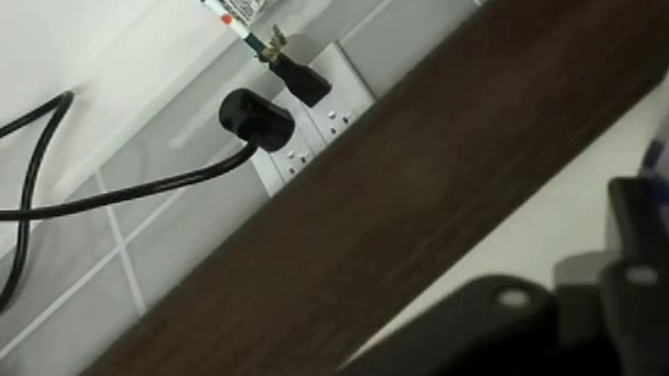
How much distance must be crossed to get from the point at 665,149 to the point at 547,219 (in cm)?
6.2

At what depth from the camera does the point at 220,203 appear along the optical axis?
2.562 feet

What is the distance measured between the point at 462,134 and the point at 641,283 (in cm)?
10.8

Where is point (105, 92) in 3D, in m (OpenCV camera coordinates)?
(-0.217, -0.094, 0.927)

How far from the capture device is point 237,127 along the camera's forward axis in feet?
2.338

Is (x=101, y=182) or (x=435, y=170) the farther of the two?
(x=101, y=182)

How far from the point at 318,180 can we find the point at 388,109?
2.8cm

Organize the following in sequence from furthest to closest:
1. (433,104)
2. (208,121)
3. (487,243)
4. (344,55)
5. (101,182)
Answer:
(101,182)
(208,121)
(344,55)
(433,104)
(487,243)

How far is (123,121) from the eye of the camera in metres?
0.896

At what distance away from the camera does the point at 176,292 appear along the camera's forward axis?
26.6cm

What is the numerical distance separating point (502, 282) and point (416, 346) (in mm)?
18

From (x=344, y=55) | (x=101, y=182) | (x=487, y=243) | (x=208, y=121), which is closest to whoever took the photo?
(x=487, y=243)

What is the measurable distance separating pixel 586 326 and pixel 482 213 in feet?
0.306

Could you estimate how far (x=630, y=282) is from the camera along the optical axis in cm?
12.1

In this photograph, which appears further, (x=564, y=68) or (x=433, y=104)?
(x=433, y=104)

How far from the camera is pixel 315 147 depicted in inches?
28.57

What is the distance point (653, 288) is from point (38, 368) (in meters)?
0.788

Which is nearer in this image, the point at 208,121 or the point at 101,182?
the point at 208,121

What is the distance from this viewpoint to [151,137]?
2.866 ft

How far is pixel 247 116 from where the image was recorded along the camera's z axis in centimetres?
71.5

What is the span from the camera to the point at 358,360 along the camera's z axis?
110 millimetres

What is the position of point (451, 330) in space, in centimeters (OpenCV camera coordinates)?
(1.5, 1.8, 11.3)

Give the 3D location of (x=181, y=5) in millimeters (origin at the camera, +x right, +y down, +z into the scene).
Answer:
(-145, -179, 911)
